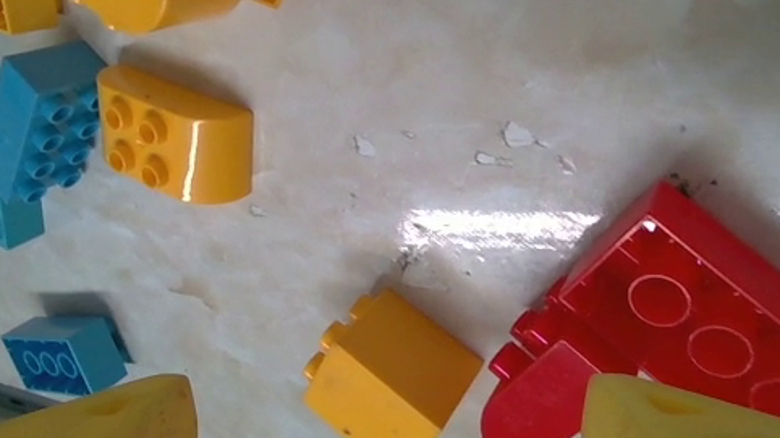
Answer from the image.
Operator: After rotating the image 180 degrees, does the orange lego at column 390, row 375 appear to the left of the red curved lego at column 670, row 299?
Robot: No.
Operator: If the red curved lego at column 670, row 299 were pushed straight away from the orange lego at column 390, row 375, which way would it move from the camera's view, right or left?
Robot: Right.
